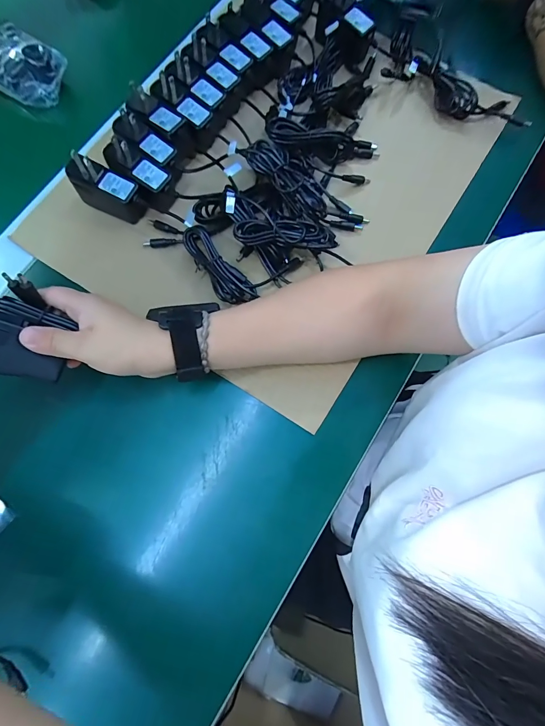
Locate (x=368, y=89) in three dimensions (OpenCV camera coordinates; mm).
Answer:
(117, -330, 450)

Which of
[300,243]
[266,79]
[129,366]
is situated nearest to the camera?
[129,366]

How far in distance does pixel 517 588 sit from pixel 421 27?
0.589 m

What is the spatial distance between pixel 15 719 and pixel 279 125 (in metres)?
0.524

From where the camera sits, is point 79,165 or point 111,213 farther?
point 111,213

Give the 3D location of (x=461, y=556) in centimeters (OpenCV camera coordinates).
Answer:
(9.7, 10.0, 17.7)

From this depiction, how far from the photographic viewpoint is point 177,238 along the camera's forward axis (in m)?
0.396

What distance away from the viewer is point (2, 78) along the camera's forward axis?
17.80 inches

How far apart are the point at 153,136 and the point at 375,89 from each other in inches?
10.95

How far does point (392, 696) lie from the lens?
0.159 meters

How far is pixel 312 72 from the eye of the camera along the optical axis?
0.438m

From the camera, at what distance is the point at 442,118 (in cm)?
43.9

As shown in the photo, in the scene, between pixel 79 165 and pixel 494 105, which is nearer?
pixel 79 165

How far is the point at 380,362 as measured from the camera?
0.342 m

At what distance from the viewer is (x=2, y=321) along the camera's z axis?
0.267 meters

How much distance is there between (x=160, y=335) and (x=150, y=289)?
117 millimetres

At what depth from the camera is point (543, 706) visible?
4.75 inches

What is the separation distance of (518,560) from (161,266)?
1.246 feet

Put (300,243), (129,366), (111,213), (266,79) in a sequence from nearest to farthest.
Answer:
1. (129,366)
2. (300,243)
3. (111,213)
4. (266,79)

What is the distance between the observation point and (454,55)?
1.476 feet

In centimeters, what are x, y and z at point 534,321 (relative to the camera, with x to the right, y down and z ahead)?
(14.7, -2.3, 20.1)

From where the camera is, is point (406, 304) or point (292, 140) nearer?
point (406, 304)

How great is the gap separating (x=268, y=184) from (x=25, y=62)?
0.333 meters
